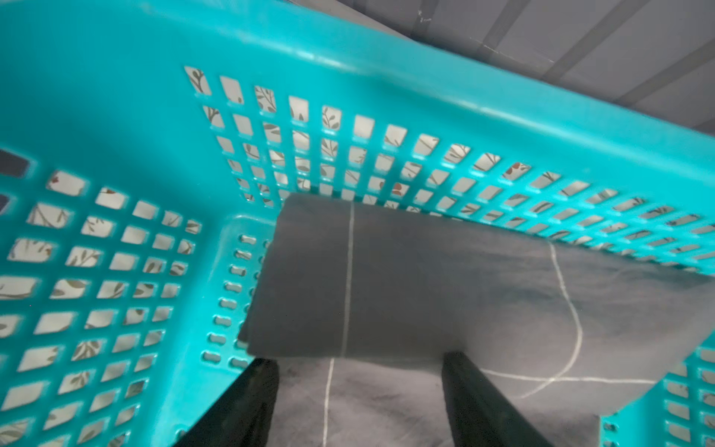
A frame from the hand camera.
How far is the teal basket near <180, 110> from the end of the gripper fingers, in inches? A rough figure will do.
4

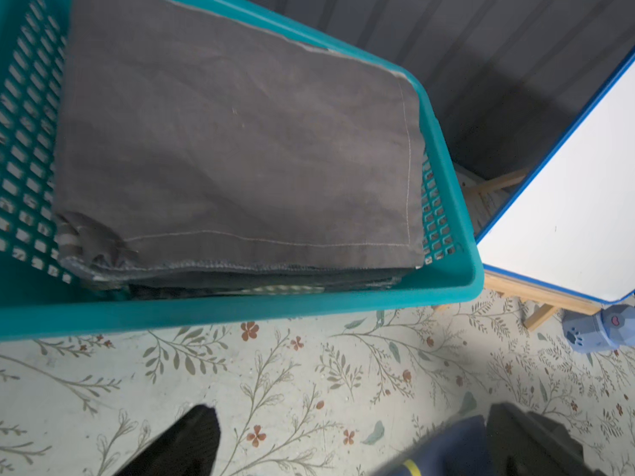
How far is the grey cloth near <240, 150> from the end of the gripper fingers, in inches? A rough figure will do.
7

